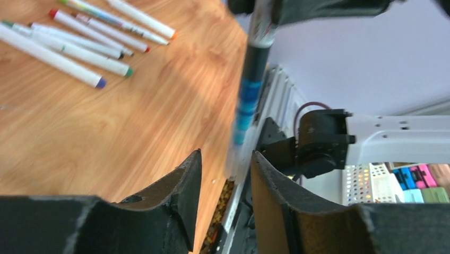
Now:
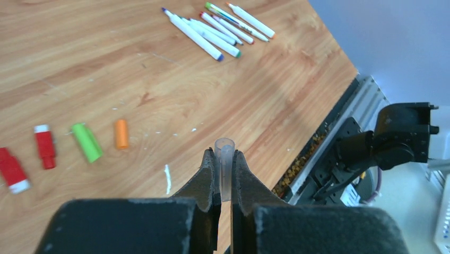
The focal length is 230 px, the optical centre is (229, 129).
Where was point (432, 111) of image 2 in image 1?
[347, 118]
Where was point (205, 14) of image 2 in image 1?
[60, 13]
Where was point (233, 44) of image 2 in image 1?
[117, 58]
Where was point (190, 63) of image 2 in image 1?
[47, 103]
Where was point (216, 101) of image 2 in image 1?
[106, 152]
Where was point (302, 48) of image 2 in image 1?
[210, 45]
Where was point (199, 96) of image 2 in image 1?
[76, 152]
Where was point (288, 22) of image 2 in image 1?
[189, 13]
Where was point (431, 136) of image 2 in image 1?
[349, 145]
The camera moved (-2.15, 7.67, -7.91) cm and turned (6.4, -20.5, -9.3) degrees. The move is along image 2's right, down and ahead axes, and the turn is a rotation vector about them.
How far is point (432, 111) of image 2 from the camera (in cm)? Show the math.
Same point in image 1: (347, 118)
Lens distortion: small
Corrected for the turn = (347, 118) rotated by (-6.4, 20.5, 9.3) degrees = (480, 178)
Disparity in y = 178 - 111 = 67 px
Pixels from centre = 178 - 129 = 49 px
Depth = (focal length * move down - pixels from centre * move ahead) / disparity = (230 * 7.67 - 49 * (-7.91)) / 67 = (1764.1 - (-387.59)) / 67 = 2151.69 / 67 = 32.1 cm
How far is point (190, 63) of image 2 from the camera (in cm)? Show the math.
Same point in image 1: (47, 103)
Lens distortion: small
Corrected for the turn = (47, 103) rotated by (-6.4, 20.5, 9.3) degrees = (159, 113)
Disparity in y = 113 - 63 = 50 px
Pixels from centre = 113 - 129 = -16 px
Depth = (focal length * move down - pixels from centre * move ahead) / disparity = (230 * 7.67 - (-16) * (-7.91)) / 50 = (1764.1 - 126.56) / 50 = 1637.54 / 50 = 32.8 cm
